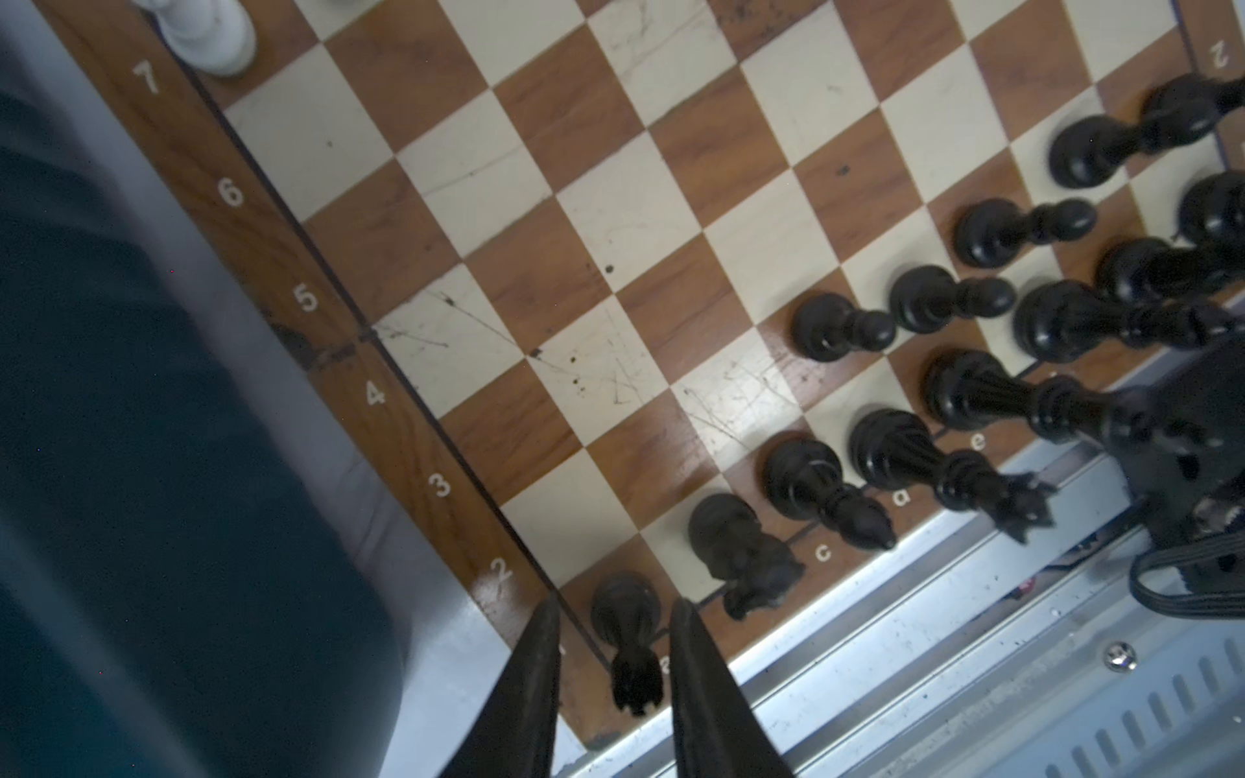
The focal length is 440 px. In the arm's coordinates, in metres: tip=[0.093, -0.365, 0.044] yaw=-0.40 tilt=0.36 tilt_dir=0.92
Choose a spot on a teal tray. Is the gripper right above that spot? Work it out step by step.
Teal tray: at (134, 471)
Where the gripper would land: (608, 602)
Error right in the picture: about -0.079 m
Error up in the picture: about 0.040 m
Picture right, in the arm's axes = (cos(yaw), sin(yaw)) = (cos(-0.40), sin(-0.40)) = (0.921, -0.389)
Picture up, in the arm's axes = (-sin(yaw), cos(yaw)) = (0.389, 0.921)
Move = error right * picture right + error up * picture up = -0.079 * (0.921, -0.389) + 0.040 * (0.389, 0.921) = (-0.057, 0.068) m
New position = tip + move = (0.093, -0.365) + (-0.057, 0.068) = (0.036, -0.297) m
Distance to move = sqrt((-0.057)^2 + 0.068^2) = 0.089 m
Lined up (within 0.02 m)? 0.089 >= 0.02, so no
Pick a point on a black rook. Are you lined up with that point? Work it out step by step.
Black rook: at (627, 636)
Where the gripper would land: (608, 602)
Error right in the picture: about 0.003 m
Error up in the picture: about -0.004 m
Picture right, in the arm's axes = (cos(yaw), sin(yaw)) = (cos(-0.40), sin(-0.40)) = (0.921, -0.389)
Picture up, in the arm's axes = (-sin(yaw), cos(yaw)) = (0.389, 0.921)
Move = error right * picture right + error up * picture up = 0.003 * (0.921, -0.389) + (-0.004) * (0.389, 0.921) = (0.001, -0.005) m
New position = tip + move = (0.093, -0.365) + (0.001, -0.005) = (0.094, -0.370) m
Distance to move = sqrt(0.001^2 + (-0.005)^2) = 0.005 m
Lined up (within 0.02 m)? 0.005 < 0.02, so yes
